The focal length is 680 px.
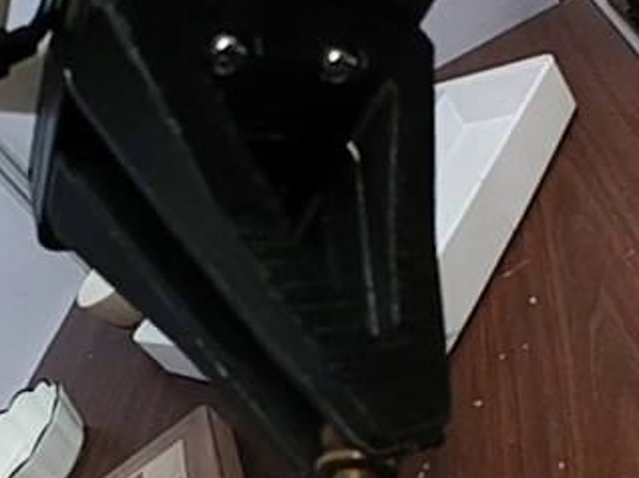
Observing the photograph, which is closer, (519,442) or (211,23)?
(211,23)

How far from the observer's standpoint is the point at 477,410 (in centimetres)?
30.6

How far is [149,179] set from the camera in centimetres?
9.8

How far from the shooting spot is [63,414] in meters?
0.505

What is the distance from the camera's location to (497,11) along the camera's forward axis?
26.76 inches

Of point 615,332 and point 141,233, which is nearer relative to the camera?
point 141,233

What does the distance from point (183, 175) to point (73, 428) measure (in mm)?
485

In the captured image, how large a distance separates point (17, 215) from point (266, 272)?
87.4cm

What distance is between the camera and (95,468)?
0.480 meters

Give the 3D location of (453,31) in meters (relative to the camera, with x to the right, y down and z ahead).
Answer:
(0.145, -0.225, 0.700)

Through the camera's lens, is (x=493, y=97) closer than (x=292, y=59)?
No

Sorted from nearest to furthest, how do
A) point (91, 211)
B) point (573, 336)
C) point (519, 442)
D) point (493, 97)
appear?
1. point (91, 211)
2. point (519, 442)
3. point (573, 336)
4. point (493, 97)

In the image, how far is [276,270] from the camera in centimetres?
9.1

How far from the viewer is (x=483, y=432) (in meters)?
0.292

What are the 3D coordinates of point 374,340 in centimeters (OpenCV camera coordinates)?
(0.8, 1.4, 9.3)

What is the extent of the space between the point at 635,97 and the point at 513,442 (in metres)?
0.258

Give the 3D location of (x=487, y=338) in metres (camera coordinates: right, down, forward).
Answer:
(0.086, 0.051, 0.338)

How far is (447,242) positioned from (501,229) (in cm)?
4.8

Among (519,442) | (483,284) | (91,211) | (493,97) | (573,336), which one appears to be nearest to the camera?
(91,211)

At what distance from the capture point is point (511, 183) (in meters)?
0.387

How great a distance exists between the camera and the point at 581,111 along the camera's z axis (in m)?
0.439

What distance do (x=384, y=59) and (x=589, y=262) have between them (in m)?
0.250
